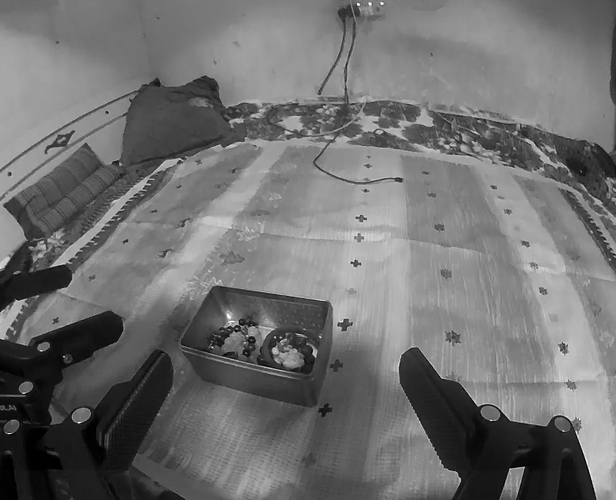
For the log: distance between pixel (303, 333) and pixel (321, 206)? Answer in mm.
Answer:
That's roughly 288 millimetres.
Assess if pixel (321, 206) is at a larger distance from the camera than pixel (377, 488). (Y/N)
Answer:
Y
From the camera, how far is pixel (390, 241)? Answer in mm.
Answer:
450 millimetres or so.
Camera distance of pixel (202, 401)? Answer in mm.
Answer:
About 267 millimetres from the camera.
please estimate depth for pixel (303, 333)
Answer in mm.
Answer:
323 millimetres, roughly.
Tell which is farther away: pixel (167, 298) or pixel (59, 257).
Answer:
That's pixel (59, 257).
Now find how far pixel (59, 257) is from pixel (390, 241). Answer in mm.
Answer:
Looks like 686 millimetres.
